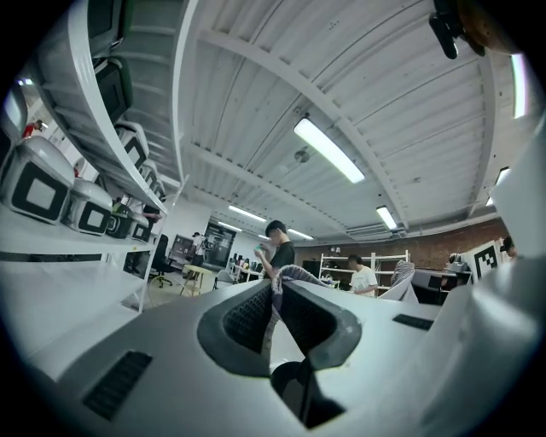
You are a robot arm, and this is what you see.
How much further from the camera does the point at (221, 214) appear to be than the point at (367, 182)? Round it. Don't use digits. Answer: two hundred ninety-two centimetres
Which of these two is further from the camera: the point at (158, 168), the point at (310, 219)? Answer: the point at (310, 219)
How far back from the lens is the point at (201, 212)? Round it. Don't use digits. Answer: four hundred seventy-two centimetres
